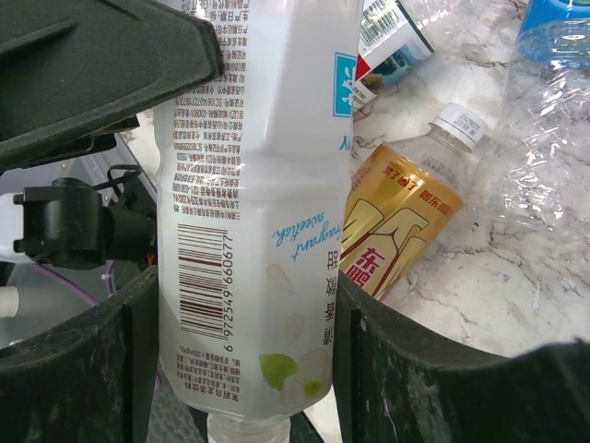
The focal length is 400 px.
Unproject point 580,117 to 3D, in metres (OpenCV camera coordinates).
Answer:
(0.171, -0.062, 0.253)

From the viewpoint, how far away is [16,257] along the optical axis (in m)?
0.360

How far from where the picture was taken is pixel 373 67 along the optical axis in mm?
281

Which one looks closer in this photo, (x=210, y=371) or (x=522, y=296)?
(x=210, y=371)

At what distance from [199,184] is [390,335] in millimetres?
58

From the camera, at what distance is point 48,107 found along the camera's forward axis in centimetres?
9.8

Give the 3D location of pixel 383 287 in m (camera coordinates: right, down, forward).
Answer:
(0.058, 0.043, 0.267)

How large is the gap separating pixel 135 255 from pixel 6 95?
1.243 feet

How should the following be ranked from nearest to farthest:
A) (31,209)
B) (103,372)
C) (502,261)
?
1. (103,372)
2. (502,261)
3. (31,209)

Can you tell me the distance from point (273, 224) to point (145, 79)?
46 mm

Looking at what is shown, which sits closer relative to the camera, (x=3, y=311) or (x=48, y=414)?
(x=48, y=414)

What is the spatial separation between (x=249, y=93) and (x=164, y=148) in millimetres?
29

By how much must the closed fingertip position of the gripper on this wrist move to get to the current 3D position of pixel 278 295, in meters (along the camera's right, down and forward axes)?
(0.015, 0.000, -0.043)

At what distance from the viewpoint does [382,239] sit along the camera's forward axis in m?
0.252

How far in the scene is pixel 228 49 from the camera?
0.310 feet

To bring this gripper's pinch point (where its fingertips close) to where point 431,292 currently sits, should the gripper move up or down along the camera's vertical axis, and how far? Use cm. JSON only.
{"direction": "down", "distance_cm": 3.1}

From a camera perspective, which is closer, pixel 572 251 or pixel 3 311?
pixel 572 251

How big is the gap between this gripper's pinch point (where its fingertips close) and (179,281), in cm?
4.2

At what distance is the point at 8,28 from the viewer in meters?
0.095

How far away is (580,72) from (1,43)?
295 mm

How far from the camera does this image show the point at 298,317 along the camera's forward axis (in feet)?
0.354

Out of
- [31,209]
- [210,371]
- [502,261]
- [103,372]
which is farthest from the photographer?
[31,209]

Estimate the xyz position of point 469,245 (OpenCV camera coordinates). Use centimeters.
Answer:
(11.8, 1.7, 28.2)

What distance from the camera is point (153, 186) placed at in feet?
1.664

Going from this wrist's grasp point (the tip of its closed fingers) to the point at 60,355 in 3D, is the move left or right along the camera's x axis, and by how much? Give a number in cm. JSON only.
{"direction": "left", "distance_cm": 2.2}

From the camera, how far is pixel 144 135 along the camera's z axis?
1.713 feet

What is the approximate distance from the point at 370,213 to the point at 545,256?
0.362ft
